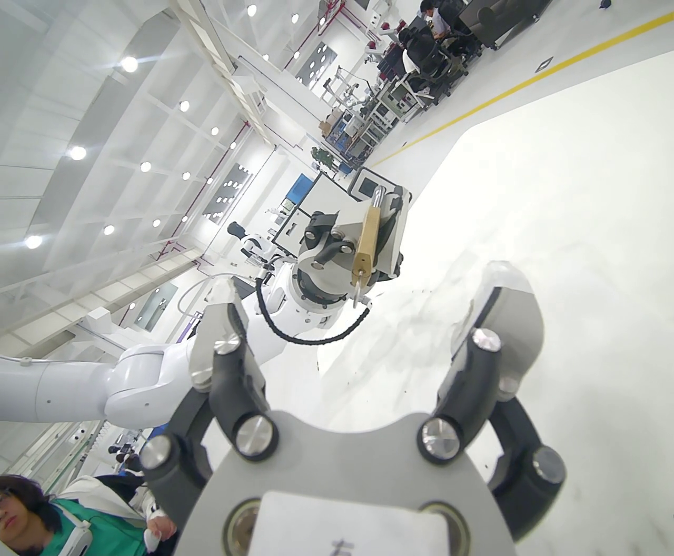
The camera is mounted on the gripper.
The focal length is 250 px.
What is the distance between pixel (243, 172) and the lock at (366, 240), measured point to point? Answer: 6.04 meters
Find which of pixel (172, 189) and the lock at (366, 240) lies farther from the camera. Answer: pixel (172, 189)
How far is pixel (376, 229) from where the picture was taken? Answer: 0.17 meters
